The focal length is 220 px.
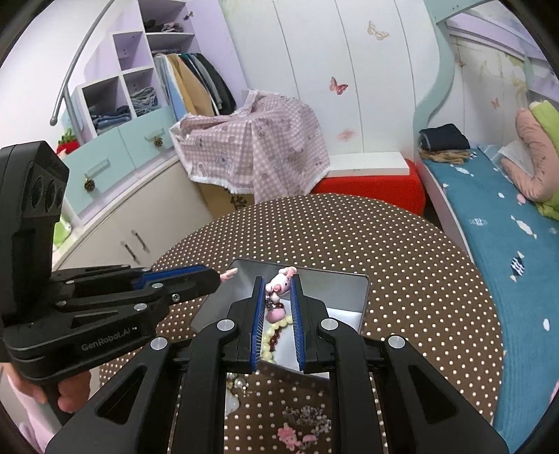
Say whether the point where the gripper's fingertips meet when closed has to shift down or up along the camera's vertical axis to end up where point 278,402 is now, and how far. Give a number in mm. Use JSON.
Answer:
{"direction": "down", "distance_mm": 124}

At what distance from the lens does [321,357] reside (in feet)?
0.210

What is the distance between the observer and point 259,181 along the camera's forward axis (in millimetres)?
868

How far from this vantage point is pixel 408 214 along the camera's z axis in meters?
0.311

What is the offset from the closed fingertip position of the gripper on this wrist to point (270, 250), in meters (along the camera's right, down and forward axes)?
(-0.009, -0.008, 0.207)

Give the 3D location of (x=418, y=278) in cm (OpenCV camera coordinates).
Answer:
(17.5, 5.6, 21.8)

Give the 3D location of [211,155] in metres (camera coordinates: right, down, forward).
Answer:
(-0.296, -0.355, 0.928)

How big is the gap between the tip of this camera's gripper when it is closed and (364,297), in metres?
0.077

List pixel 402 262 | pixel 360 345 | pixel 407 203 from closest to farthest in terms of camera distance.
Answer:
pixel 360 345 → pixel 402 262 → pixel 407 203

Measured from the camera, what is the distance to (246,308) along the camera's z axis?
0.295 feet

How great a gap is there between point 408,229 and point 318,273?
0.194 meters

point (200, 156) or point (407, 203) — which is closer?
point (200, 156)

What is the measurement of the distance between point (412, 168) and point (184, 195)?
140.7 centimetres

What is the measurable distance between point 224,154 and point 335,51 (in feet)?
3.343

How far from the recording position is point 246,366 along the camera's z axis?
0.064 m

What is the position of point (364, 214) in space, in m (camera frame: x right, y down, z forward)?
(0.150, -0.030, 0.340)

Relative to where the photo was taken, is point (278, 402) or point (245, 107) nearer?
point (278, 402)

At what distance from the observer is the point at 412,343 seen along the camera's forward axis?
0.163 metres

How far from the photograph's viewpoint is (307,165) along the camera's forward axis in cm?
121.6

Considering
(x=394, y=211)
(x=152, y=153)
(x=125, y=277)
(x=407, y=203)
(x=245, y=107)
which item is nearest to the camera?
(x=125, y=277)

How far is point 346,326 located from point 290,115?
3.967 feet

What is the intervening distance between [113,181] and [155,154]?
0.927ft

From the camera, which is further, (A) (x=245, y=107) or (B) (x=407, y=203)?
(A) (x=245, y=107)

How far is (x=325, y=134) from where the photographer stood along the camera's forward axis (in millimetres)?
1402

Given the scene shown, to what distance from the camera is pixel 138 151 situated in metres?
0.847

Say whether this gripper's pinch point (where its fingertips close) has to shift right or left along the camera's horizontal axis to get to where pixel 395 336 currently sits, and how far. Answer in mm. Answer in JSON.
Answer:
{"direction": "right", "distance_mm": 44}

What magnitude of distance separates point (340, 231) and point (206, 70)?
4.652 feet
